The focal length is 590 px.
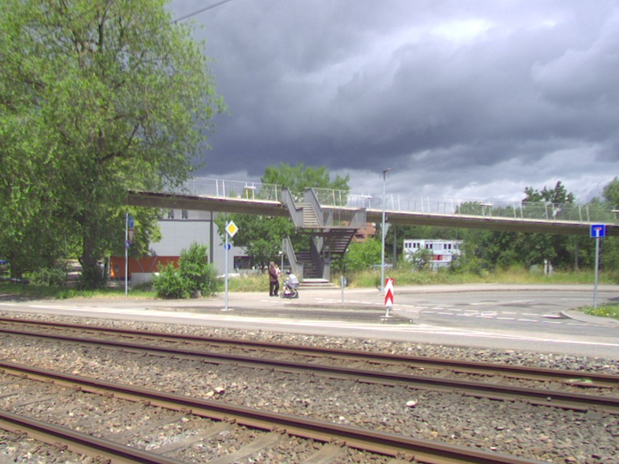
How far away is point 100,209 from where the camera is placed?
29805 mm

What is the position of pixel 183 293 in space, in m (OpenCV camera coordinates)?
(-6.11, 2.89, 28.13)

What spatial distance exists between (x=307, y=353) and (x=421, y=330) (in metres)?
5.29

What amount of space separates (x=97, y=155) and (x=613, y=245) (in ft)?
172

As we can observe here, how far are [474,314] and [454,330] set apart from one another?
7.54 m

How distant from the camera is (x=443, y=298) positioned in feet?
98.0

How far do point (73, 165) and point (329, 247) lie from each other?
49.7ft

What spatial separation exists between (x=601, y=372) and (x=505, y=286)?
28.7 m

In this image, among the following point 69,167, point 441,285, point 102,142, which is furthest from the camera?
point 441,285

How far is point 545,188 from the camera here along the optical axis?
66.4 meters

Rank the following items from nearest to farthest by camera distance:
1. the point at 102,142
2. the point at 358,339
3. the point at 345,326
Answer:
1. the point at 358,339
2. the point at 345,326
3. the point at 102,142

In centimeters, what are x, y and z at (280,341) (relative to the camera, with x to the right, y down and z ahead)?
(-54, 192, 1066)

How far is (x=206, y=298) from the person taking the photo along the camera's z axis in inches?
1129

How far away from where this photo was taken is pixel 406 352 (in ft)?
30.6

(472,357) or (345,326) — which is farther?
(345,326)

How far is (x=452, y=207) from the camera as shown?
148 ft

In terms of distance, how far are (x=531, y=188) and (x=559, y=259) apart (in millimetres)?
8232

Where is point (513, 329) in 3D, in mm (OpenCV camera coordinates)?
(4910, 2310, 15131)

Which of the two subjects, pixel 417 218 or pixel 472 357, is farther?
pixel 417 218

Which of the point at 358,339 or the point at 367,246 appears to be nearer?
the point at 358,339

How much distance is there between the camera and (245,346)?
1026 cm

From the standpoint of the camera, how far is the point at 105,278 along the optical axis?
3149cm

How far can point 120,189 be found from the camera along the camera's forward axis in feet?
104
